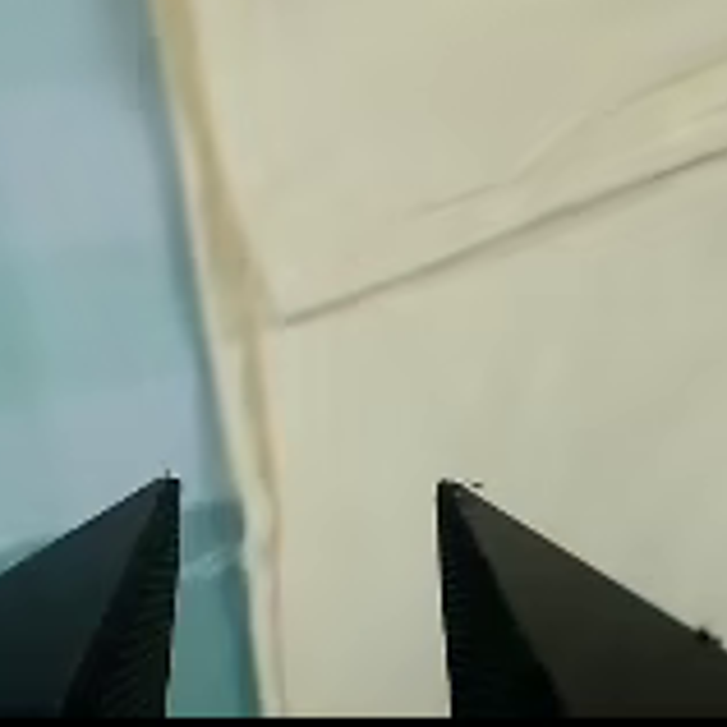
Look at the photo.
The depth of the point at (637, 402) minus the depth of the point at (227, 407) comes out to 2.4 inches.
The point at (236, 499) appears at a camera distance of 11.7 inches.
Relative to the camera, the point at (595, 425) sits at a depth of 13.5 inches.
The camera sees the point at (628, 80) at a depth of 12.0 inches.
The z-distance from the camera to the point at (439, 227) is 11.6 inches.
